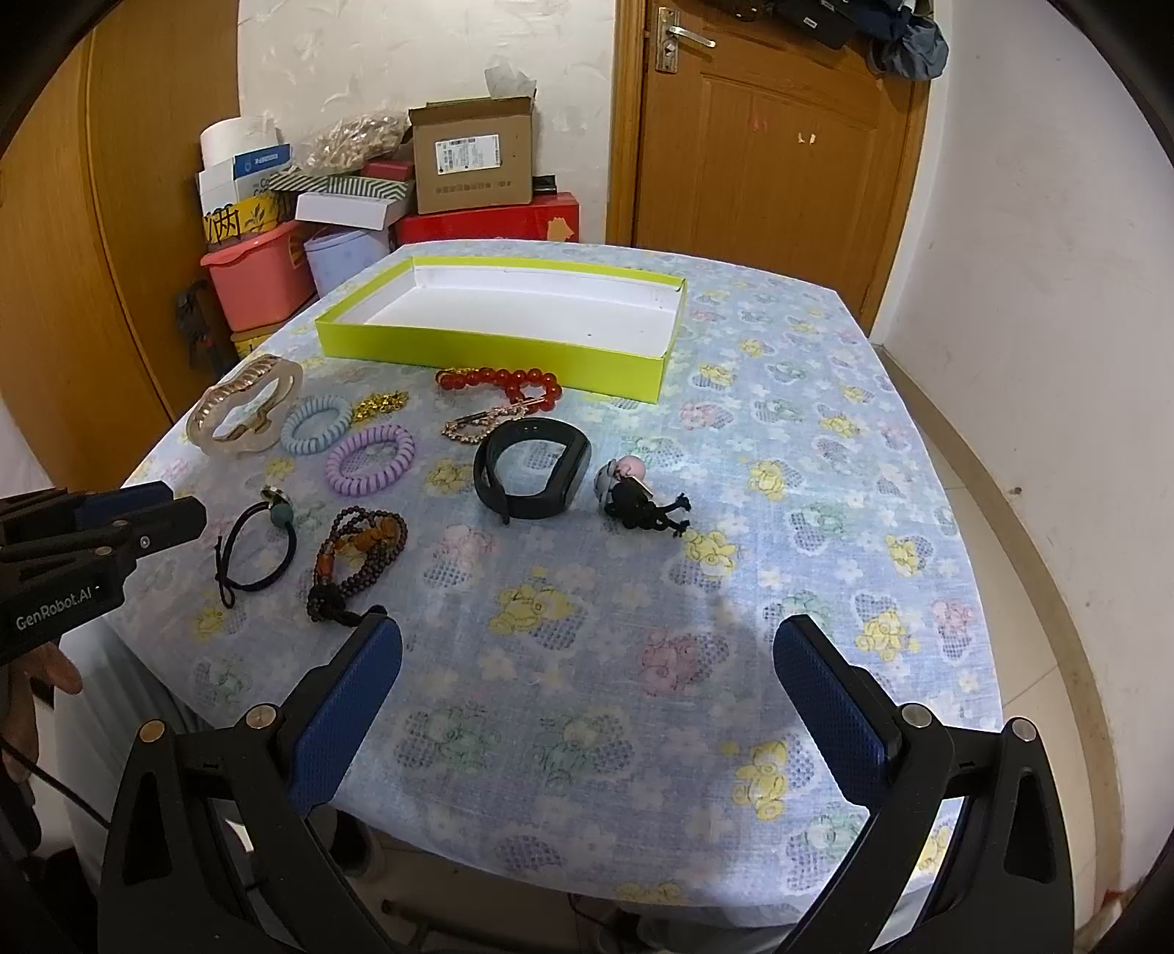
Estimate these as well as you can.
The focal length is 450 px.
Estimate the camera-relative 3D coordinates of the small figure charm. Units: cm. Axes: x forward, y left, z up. (20.7, -1.7, 0.0)
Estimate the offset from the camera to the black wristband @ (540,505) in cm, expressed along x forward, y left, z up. (20.8, 2.0, -0.6)
